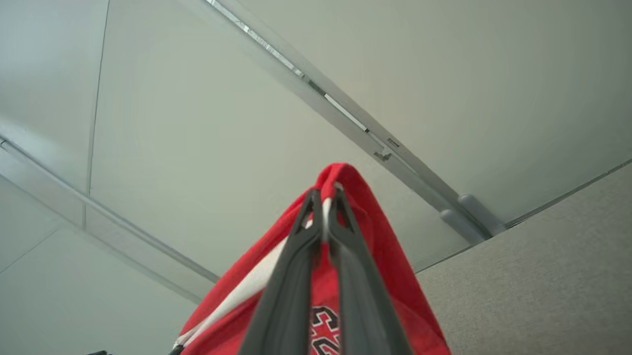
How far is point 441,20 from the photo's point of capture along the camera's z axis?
1.472 ft

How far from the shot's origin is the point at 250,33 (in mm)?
535

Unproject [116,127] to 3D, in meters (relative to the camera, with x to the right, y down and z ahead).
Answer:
(-0.626, -0.158, 0.766)

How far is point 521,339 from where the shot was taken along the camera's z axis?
24.6 centimetres

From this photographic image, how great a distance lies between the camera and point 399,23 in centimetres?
46.7

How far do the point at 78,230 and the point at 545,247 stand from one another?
5.438 feet

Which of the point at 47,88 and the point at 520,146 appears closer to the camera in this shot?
the point at 520,146

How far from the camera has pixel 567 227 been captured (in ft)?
0.916

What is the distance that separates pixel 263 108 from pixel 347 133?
0.219 m

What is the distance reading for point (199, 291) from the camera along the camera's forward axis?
1.176 meters

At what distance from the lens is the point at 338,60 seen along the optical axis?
53.0cm

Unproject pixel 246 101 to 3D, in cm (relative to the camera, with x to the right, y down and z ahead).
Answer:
(-17.3, -19.2, 62.5)

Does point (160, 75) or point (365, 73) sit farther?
point (160, 75)

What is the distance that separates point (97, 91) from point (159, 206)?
17.09 inches

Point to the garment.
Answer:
[387,258]

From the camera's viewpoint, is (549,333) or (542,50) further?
(542,50)

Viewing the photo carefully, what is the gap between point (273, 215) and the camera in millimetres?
828

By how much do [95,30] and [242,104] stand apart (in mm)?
429
